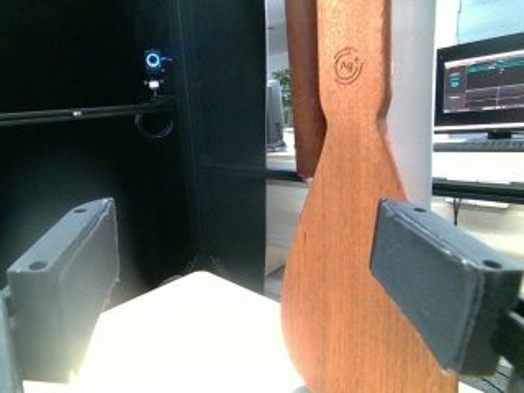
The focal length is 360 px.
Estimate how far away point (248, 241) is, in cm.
148.7
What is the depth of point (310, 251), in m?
0.150
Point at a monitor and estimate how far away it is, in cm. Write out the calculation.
Location: (496, 90)
Edges: (497, 38), (497, 133)
Size in the image = 133 - 38 = 95 px
True size ≈ 35.2 cm
Distance from the camera = focal length × true size / size in the image = 360 × 35.2 / 95 = 133.4 cm
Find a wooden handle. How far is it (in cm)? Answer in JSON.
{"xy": [357, 347], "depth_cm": 14.1}
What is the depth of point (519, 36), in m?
1.266
